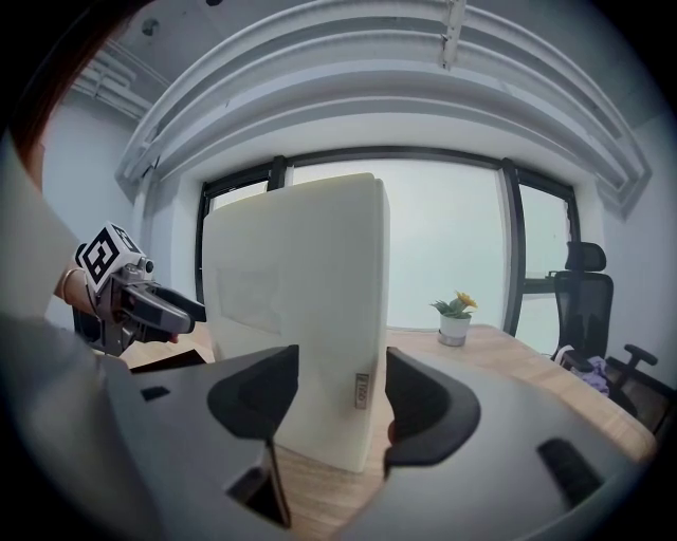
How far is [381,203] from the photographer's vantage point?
11.0cm

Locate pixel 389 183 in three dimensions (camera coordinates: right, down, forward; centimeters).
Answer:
(32.7, -58.1, 97.0)

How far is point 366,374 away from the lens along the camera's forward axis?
0.100m

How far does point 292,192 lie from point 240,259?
0.072m

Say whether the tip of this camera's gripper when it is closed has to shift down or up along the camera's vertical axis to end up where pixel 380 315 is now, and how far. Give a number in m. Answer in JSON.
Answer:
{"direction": "up", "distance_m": 0.024}

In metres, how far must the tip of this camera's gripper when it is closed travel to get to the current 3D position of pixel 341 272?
0.052

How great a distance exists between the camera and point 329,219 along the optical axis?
10.7cm

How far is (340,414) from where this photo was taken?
4.23 inches

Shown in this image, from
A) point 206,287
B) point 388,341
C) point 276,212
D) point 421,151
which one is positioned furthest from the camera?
point 421,151

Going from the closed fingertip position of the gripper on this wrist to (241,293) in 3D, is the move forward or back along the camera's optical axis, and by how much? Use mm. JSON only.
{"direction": "forward", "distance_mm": 20}

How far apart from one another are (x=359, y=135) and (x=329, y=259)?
3.641 ft

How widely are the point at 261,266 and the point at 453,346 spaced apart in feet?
1.962

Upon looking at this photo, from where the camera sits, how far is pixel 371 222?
0.111m

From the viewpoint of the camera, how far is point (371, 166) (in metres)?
0.989

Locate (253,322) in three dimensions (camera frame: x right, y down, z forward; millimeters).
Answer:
(-75, 45, 123)

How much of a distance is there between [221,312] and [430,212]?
1131 mm

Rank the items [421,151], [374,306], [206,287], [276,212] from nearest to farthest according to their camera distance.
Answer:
[374,306] → [276,212] → [206,287] → [421,151]

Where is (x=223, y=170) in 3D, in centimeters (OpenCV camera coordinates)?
(-104.5, -88.9, 110.2)

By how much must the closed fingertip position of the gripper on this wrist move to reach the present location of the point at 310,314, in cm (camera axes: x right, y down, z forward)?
(-1.4, -2.2, 0.1)

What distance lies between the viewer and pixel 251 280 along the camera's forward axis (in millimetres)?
122

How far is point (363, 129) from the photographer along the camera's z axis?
0.763 meters

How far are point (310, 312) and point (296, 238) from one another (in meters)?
0.055

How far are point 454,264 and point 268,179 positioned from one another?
147.8 centimetres

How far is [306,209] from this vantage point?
0.108 m

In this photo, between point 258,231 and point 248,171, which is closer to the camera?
point 258,231

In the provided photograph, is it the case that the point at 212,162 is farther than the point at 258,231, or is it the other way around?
the point at 212,162

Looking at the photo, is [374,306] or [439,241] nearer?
[374,306]
